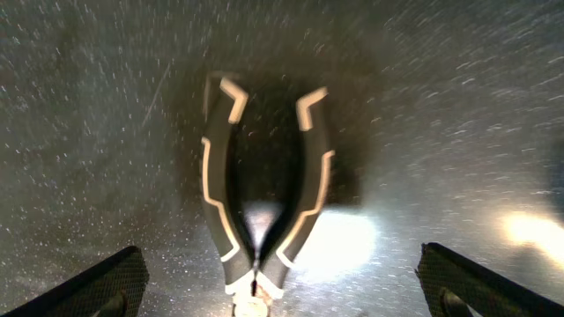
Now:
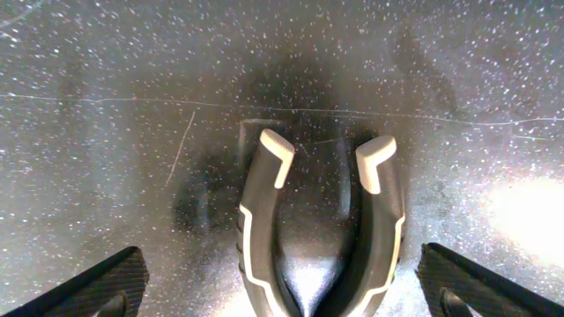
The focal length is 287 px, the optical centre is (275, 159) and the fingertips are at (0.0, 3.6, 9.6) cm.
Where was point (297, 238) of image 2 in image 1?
[251, 178]
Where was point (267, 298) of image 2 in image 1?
[220, 218]
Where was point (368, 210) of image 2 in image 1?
[303, 147]
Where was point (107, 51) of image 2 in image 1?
[100, 8]
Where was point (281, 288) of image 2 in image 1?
[235, 218]
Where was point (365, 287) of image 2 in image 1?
[299, 210]
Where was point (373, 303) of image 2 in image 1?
[306, 223]
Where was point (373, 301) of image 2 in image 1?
[306, 221]
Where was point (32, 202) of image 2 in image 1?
[25, 135]
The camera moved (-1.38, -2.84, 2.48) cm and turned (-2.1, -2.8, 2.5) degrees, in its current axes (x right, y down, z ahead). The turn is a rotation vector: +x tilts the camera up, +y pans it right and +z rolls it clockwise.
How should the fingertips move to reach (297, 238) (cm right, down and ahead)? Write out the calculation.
In image 1: (251, 178)
Lens distortion: small
Corrected for the turn = (251, 178) rotated by (2.1, 2.8, -2.5) degrees = (266, 168)
Disparity in y = 168 − 238 = -70 px
Pixels from centre = 168 − 159 = 9 px
Depth = (focal length × move down − pixels from centre × move ahead) ÷ disparity = (287 × (-2.84) − 9 × 2.48) ÷ (-70) = (-815.08 − 22.32) ÷ (-70) = -837.4 ÷ (-70) = 12.0 cm
Right of the camera = (x − centre x) × depth ÷ focal length = (297 − 275) × 12.0 ÷ 287 = 0.9 cm
Down from the camera = (y − centre y) × depth ÷ focal length = (238 − 159) × 12.0 ÷ 287 = 3.3 cm
Offset = (right, down, depth) − fingertips = (0.9, 3.3, 12.0) − (0.0, 3.6, 9.6) = (0.9, -0.3, 2.4) cm
Is that point where the fingertips would close? no
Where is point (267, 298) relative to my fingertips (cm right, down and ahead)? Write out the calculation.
In image 1: (220, 218)
Lens distortion: small
Corrected for the turn = (220, 218) rotated by (2.1, 2.8, -2.5) degrees = (237, 209)
Disparity in y = 209 − 298 = -89 px
Pixels from centre = 209 − 159 = 50 px
Depth = (focal length × move down − pixels from centre × move ahead) ÷ disparity = (287 × (-2.84) − 50 × 2.48) ÷ (-89) = (-815.08 − 124) ÷ (-89) = -939.08 ÷ (-89) = 10.6 cm
Right of the camera = (x − centre x) × depth ÷ focal length = (267 − 275) × 10.6 ÷ 287 = -0.3 cm
Down from the camera = (y − centre y) × depth ÷ focal length = (298 − 159) × 10.6 ÷ 287 = 5.1 cm
Offset = (right, down, depth) − fingertips = (-0.3, 5.1, 10.6) − (0.0, 3.6, 9.6) = (-0.3, 1.5, 1.0) cm
Is that point where the fingertips would close? no
